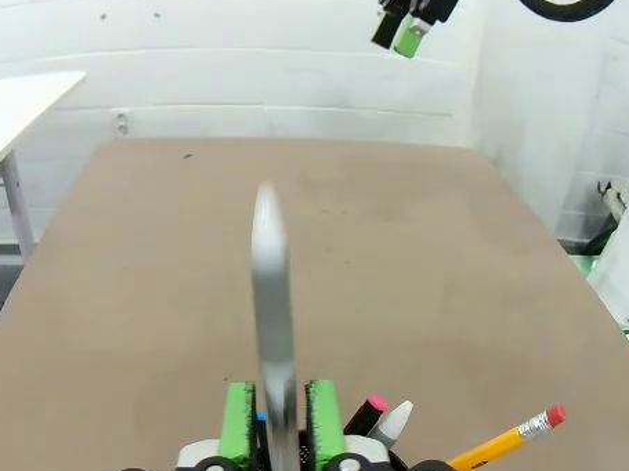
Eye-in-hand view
how far past the pencil located at (509, 439) is pixel (512, 158), depth-wise
[m] Just the number.
=> 1.55
How far off is pixel (90, 72) from whoever took this picture, in m? Just the number.
=> 1.52
If I drew a straight line from the pencil located at (509, 439) to pixel (566, 35), how long would it be, in m? Just the number.
=> 1.73
